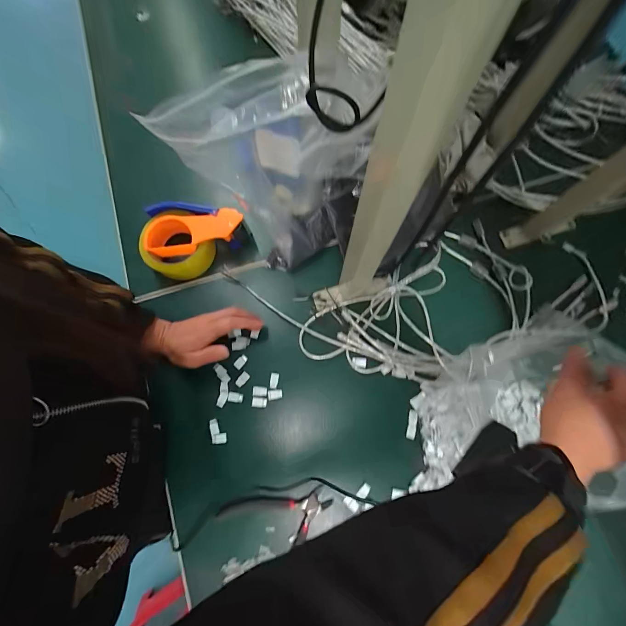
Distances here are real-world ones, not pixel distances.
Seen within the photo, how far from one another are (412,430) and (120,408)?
1.220 ft

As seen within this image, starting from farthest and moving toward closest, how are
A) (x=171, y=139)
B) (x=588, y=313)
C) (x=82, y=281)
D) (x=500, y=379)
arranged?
(x=588, y=313)
(x=500, y=379)
(x=82, y=281)
(x=171, y=139)

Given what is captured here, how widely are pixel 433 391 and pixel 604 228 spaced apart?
412 mm

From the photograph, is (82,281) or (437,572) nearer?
(437,572)

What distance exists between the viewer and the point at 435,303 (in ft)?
1.778

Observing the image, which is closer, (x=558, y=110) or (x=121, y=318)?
(x=121, y=318)

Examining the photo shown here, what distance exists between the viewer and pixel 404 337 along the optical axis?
471 mm

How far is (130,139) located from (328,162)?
68.1 cm

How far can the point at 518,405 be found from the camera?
425 mm

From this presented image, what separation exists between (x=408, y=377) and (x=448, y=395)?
0.192 ft

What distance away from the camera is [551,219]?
465 mm

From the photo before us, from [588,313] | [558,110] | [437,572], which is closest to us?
[437,572]

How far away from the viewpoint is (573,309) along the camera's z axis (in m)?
0.483

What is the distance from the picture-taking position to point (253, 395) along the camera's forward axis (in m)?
0.464

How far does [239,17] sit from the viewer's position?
62.9 cm

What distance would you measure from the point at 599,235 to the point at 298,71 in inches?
21.77

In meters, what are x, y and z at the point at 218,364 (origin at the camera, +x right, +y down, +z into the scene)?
(-0.142, 0.078, 0.473)

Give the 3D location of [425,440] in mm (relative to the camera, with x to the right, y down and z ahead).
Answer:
(158, 178, 440)

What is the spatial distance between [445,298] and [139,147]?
2.713 ft

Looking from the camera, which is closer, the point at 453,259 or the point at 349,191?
the point at 349,191

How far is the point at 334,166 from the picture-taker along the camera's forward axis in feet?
1.276

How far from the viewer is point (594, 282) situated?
49.7cm

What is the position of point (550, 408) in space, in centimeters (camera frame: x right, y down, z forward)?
(22.0, 8.9, 29.1)
